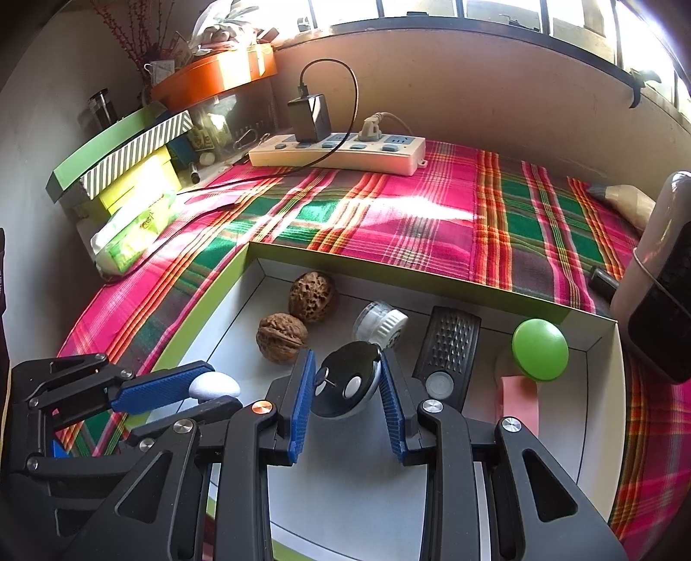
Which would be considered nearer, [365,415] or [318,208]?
[365,415]

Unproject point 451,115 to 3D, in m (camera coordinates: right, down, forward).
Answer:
(0.178, -0.289, 0.346)

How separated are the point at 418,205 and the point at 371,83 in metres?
0.322

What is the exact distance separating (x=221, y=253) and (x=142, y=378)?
153 millimetres

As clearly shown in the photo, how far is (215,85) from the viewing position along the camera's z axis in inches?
12.03

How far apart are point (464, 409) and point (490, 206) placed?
0.195 m

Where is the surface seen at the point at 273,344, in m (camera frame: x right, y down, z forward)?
(-0.037, 0.029, 0.133)

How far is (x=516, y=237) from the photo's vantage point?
0.618 ft

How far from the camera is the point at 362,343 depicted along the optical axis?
11.5 centimetres

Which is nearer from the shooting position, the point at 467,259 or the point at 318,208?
the point at 467,259

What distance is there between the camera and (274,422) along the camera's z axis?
74 millimetres

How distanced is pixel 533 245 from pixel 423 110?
12.80 inches

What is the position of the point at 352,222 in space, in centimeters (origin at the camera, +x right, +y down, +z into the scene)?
(0.8, -5.8, 22.5)

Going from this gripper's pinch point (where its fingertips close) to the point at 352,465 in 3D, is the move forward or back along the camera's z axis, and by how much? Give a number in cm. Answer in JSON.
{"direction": "back", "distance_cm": 2.3}

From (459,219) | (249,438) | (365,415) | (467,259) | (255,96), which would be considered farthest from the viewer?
(255,96)

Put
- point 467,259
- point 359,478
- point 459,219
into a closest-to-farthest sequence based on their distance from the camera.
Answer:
point 359,478, point 467,259, point 459,219

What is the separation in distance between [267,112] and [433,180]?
409 millimetres

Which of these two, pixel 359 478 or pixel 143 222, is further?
pixel 143 222

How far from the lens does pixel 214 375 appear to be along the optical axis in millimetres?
109

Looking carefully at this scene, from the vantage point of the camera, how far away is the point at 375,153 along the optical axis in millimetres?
271

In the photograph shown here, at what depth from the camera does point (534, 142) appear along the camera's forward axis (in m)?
0.297

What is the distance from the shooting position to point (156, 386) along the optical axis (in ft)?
0.316

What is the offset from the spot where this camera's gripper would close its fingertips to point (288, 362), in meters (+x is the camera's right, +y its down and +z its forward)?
(-0.030, 0.002, 0.005)

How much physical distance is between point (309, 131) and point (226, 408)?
33.5 centimetres

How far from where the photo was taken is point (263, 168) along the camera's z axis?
0.353 meters

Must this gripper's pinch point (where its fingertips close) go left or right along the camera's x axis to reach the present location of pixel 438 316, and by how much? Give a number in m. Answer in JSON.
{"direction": "right", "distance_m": 0.046}

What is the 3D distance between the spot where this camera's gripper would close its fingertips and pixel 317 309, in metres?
0.034
